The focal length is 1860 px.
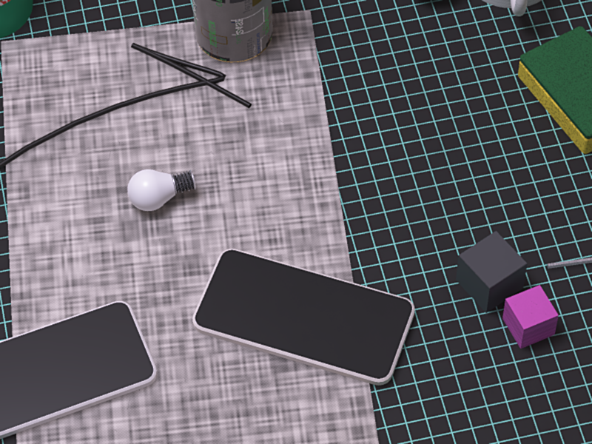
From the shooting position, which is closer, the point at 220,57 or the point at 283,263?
the point at 283,263

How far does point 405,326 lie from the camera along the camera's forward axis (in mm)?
1422

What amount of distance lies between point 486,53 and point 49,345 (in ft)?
1.484

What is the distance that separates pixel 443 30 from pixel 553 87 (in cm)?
12.2

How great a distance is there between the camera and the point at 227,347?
56.07 inches

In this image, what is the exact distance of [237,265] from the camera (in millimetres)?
1455

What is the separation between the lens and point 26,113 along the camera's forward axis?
155.0 centimetres

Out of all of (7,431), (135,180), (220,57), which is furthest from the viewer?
(220,57)

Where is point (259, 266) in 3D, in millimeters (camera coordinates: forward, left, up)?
(1454, 29, -35)

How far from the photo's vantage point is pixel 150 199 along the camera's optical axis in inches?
57.91

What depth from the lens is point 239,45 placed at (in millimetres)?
1553

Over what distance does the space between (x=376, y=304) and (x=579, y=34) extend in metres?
0.306

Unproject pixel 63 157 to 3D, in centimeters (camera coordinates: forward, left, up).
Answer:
(152.5, 19.1, 5.2)

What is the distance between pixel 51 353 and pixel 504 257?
353 millimetres

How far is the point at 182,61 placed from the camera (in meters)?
1.572

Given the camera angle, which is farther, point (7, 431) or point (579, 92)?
point (579, 92)

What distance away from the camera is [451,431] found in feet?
4.540

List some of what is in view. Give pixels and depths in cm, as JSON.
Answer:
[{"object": "phone", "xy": [304, 316], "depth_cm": 142.9}]
